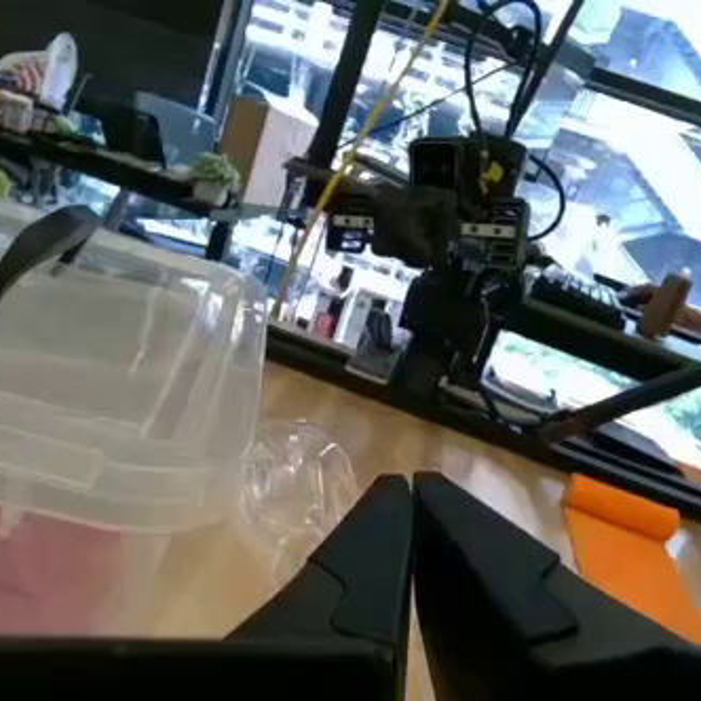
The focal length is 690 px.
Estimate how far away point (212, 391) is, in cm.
21.8
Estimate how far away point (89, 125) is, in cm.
257.0
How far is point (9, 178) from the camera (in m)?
3.42
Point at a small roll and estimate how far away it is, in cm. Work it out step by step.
Pixel: (621, 507)
Edges: (566, 487), (676, 529)
Size in the image = √((676 − 566)² + (529 − 487)²) = 118 px
True size ≈ 10.9 cm
Distance = focal length × true size / size in the image = 690 × 10.9 / 118 = 63.7 cm
